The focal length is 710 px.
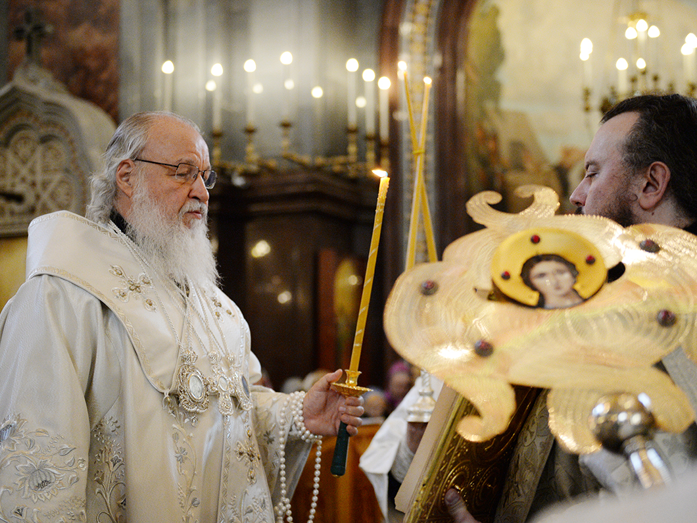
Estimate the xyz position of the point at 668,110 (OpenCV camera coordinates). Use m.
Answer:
(0.77, -0.36, 1.71)

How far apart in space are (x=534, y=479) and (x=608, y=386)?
452 millimetres

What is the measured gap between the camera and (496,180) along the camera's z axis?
697cm

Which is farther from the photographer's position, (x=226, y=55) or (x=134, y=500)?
(x=226, y=55)

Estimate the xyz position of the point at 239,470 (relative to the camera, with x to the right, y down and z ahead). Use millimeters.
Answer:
(-331, 637, 2180)

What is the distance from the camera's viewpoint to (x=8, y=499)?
5.80 feet

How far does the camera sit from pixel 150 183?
7.88ft

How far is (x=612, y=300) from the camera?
52.3 inches

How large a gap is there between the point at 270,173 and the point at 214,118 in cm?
95

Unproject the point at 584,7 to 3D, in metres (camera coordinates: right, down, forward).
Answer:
(2.31, -2.49, 6.98)

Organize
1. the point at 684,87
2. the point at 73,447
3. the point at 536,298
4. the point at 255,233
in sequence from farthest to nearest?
the point at 255,233
the point at 684,87
the point at 73,447
the point at 536,298

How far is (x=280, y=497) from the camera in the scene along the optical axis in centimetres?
241

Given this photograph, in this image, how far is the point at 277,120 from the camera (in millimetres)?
8095

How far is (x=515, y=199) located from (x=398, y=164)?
1188mm

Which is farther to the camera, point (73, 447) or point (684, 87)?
point (684, 87)

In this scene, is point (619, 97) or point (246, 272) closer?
point (619, 97)

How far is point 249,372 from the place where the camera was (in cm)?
262

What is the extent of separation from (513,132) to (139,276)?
5.50 metres

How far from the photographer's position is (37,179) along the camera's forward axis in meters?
7.05

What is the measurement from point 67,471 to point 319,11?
7.08 meters

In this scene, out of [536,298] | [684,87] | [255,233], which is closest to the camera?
[536,298]

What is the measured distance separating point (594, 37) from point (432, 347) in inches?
255

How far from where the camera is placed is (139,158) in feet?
7.92
